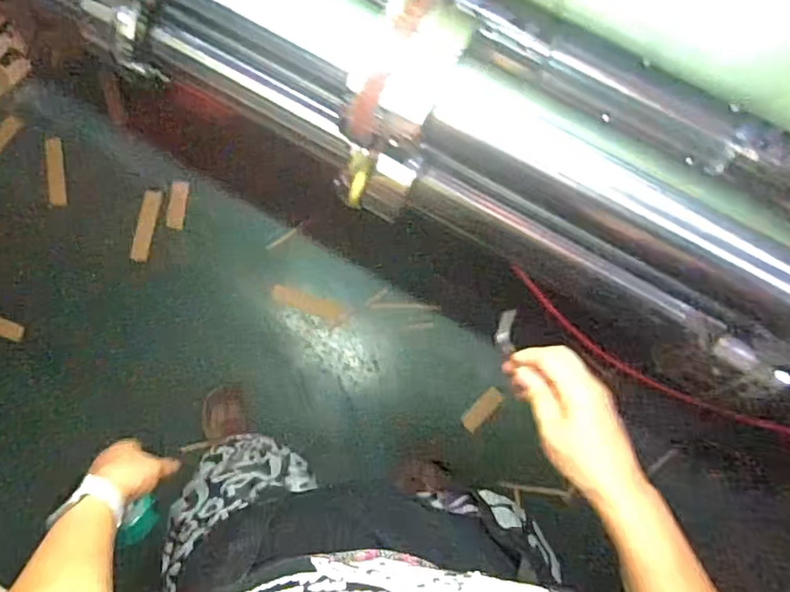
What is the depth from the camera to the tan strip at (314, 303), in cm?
147.2
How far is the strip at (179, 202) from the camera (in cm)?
151.1
